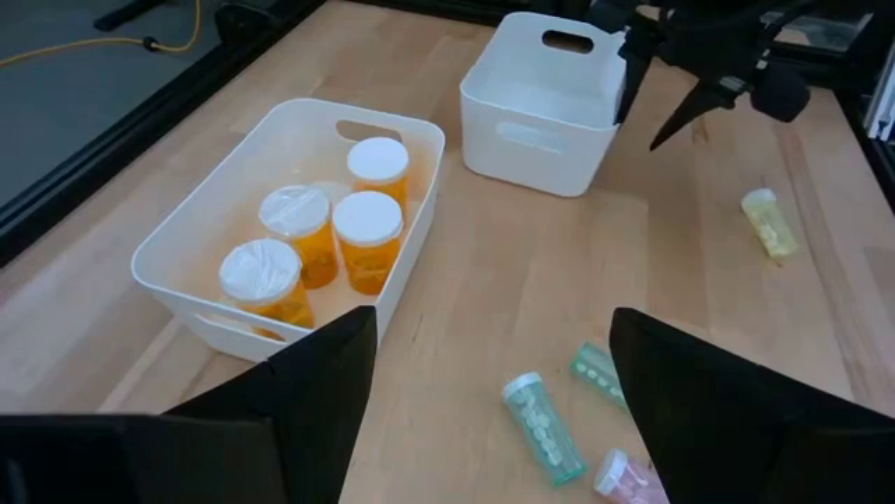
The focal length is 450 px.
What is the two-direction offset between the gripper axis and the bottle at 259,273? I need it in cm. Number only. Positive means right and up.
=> -12.1, -4.3
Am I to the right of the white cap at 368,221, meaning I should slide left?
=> yes
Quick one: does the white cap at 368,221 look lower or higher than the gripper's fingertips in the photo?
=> higher
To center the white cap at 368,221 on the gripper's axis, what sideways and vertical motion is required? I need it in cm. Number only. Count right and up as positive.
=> -6.5, -2.4
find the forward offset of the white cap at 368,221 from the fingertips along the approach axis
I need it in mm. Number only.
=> 187
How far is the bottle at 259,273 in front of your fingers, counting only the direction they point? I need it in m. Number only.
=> 0.144
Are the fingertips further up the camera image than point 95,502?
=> yes
